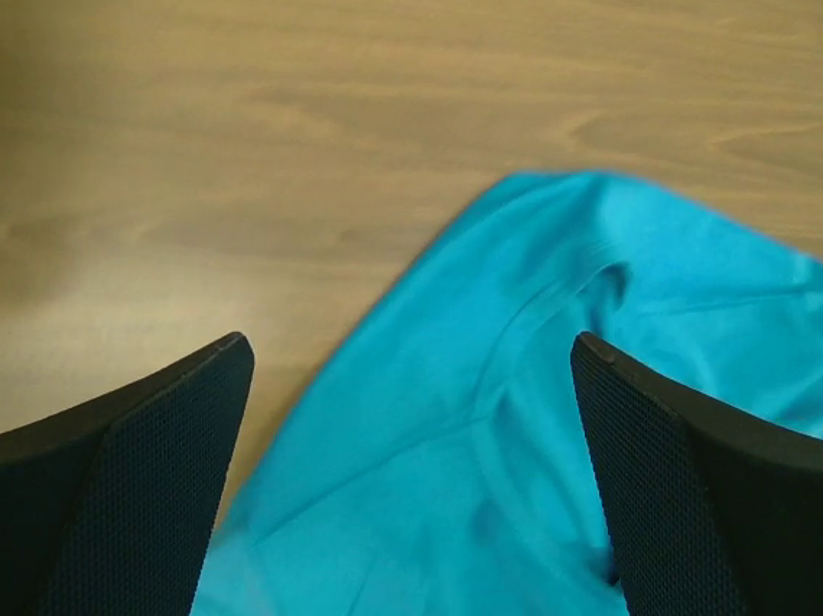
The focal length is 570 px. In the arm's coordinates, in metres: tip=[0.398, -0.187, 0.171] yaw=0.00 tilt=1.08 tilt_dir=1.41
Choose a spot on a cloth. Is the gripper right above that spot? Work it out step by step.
Cloth: at (423, 485)
Where the gripper would land: (339, 364)
Gap right in the picture ≈ 0.045 m
Gap up in the picture ≈ -0.061 m
Picture right, in the arm's axes = (cos(yaw), sin(yaw)) = (cos(0.00), sin(0.00)) = (1.000, 0.000)
Picture up, in the arm's axes = (-sin(yaw), cos(yaw)) = (0.000, 1.000)
Move = gap right · picture right + gap up · picture up = 0.045 · (1.000, 0.000) + (-0.061) · (0.000, 1.000) = (0.045, -0.061) m
New position = tip + move = (0.398, -0.187) + (0.045, -0.061) = (0.443, -0.248) m
Length of the move = √(0.045² + (-0.061)²) = 0.076 m
Lined up (within 0.02 m)? 0.076 ≥ 0.02, so no
